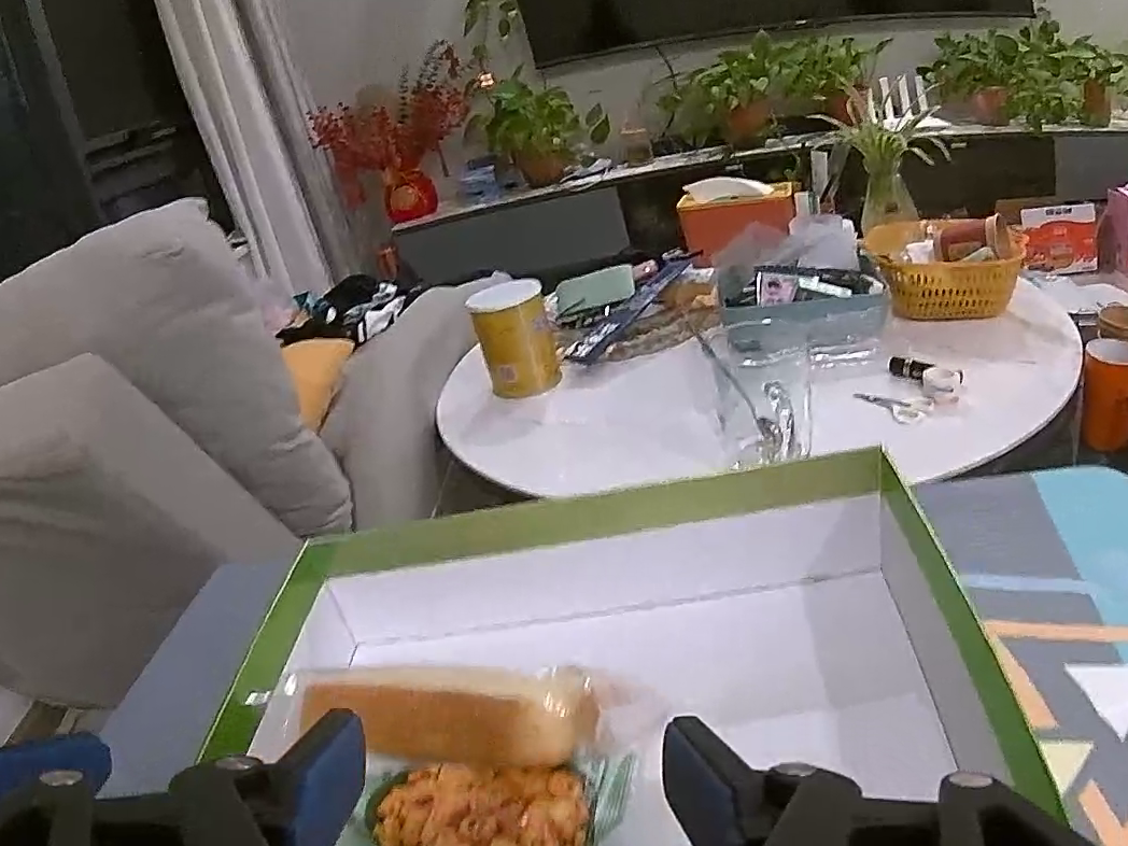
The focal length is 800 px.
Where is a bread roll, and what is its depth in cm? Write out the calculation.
Location: (494, 717)
Opposite edges: (447, 761), (451, 667)
Size in the image = sqrt((451 - 447)^2 + (761 - 667)^2) = 94 px
True size ≈ 3.3 cm
Distance from the camera = focal length * true size / size in the image = 800 * 3.3 / 94 = 28.1 cm
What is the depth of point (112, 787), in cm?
36.8
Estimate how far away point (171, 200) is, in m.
1.957
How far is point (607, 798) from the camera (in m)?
0.262
